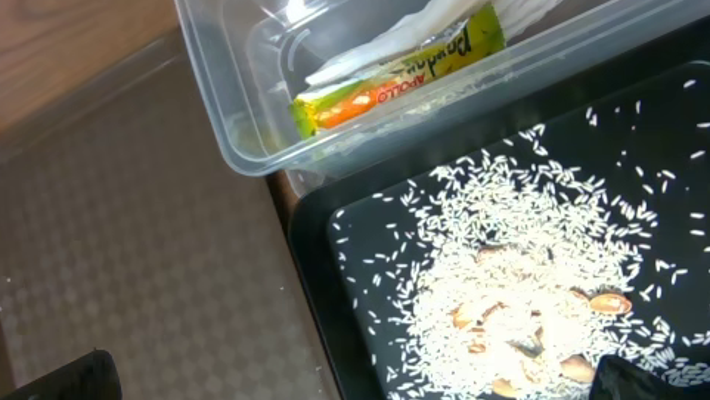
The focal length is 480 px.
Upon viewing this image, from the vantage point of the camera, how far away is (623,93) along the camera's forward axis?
0.28 m

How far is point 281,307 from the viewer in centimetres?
32.8

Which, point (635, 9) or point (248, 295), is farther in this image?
point (248, 295)

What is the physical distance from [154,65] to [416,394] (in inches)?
12.18

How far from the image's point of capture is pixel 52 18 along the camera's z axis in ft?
1.37

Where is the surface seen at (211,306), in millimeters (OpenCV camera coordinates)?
(-104, 77, 343)

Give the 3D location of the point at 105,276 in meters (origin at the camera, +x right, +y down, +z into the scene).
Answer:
(-0.198, 0.061, 0.374)

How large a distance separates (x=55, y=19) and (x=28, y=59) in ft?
0.14

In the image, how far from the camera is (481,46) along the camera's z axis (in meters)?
0.28

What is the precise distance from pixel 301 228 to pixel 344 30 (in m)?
0.14

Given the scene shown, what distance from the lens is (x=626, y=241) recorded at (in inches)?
10.62

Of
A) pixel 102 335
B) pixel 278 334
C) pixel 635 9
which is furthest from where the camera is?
pixel 102 335

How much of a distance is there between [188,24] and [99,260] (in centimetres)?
22.1

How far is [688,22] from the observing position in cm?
23.9

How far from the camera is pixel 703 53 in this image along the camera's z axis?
0.26 m

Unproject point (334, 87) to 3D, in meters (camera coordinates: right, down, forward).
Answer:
(-0.012, -0.066, 0.287)

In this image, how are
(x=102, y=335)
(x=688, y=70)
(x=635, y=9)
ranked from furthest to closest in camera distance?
1. (x=102, y=335)
2. (x=688, y=70)
3. (x=635, y=9)

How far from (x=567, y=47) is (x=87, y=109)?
36.2cm

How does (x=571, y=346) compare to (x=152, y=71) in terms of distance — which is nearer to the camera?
(x=571, y=346)

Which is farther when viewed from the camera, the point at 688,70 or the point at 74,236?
the point at 74,236

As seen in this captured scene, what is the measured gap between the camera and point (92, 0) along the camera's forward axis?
405mm

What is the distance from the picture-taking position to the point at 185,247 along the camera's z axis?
1.163ft

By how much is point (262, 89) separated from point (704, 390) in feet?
1.05
